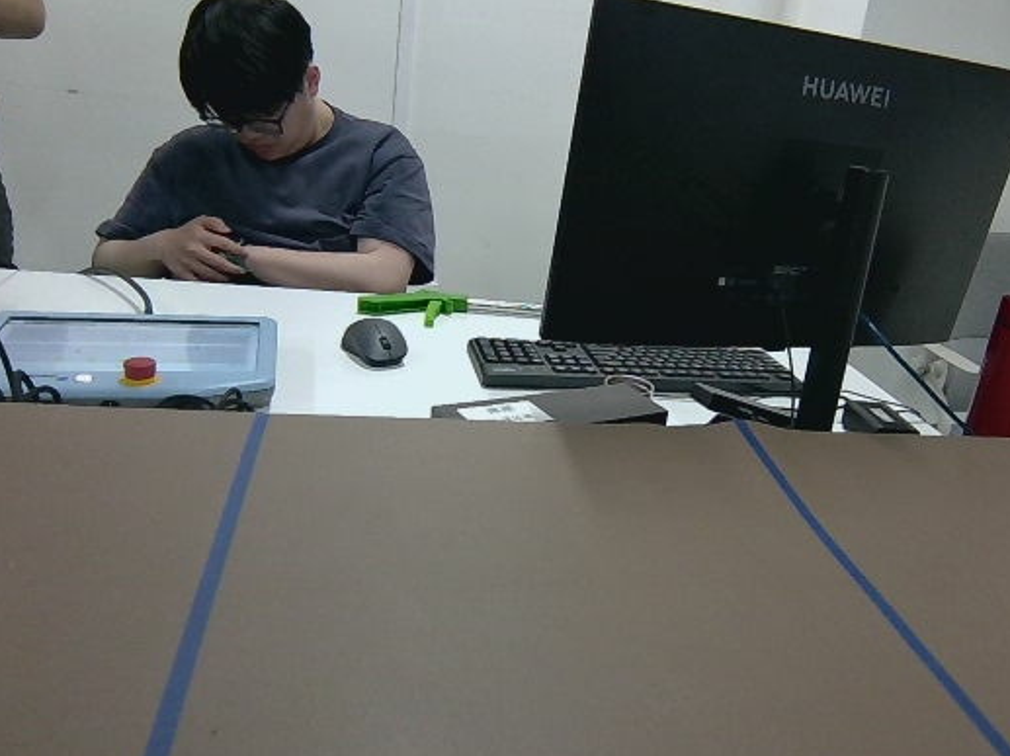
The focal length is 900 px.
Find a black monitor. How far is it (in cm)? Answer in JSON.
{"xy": [708, 229], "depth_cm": 87.6}
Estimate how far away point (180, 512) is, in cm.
55.6
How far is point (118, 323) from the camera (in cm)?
102.1
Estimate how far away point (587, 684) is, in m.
0.46
